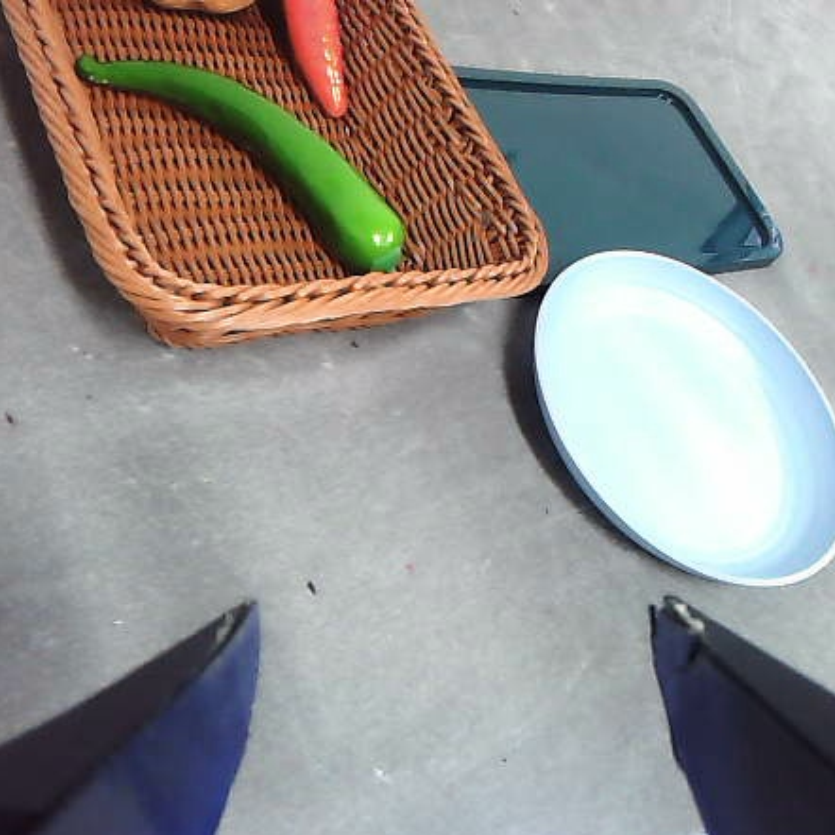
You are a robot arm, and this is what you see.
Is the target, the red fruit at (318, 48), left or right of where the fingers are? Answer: left
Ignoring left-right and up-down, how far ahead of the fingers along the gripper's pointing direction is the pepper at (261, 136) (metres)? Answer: 0.298
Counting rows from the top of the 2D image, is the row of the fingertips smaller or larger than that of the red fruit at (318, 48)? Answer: larger
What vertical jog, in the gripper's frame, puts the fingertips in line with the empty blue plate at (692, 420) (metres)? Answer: 0.075 down
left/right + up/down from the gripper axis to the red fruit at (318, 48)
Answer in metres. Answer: 0.071 left, then 0.110 up
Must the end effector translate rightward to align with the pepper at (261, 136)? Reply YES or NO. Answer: NO
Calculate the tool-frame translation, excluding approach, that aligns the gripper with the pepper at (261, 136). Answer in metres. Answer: 0.088 left, then 0.069 up
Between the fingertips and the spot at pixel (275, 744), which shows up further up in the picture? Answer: the fingertips
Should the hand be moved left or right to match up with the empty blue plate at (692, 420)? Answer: right
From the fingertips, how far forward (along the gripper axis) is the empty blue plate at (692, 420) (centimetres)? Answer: 33.9
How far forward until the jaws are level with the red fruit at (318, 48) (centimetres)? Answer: 36.6
